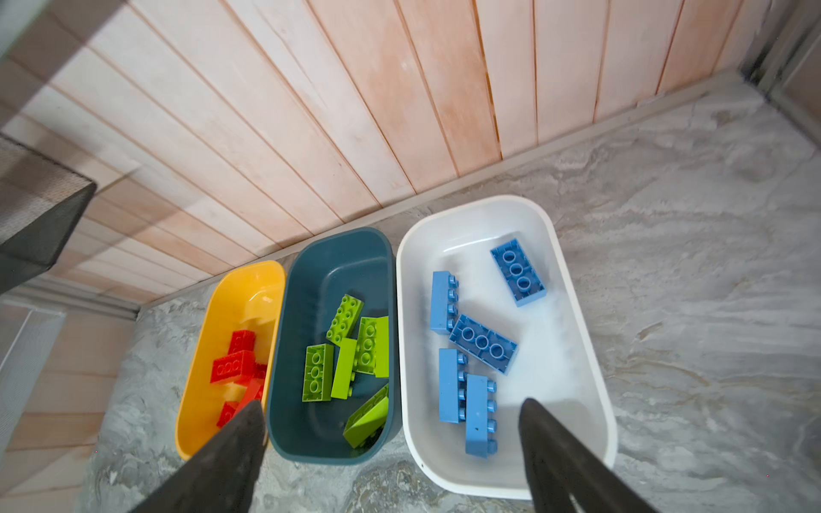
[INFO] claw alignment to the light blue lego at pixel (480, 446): Right: 7.7 cm, down: 17.4 cm.
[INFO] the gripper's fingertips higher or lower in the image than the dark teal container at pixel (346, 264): Lower.
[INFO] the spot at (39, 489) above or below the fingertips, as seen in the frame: Below.
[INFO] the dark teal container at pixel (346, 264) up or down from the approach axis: Down.
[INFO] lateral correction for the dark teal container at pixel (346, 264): Left.
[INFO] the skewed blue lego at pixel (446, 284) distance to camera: 33.2 cm.
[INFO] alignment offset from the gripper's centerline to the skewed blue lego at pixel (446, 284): Right: 5.8 cm, down: 9.1 cm.
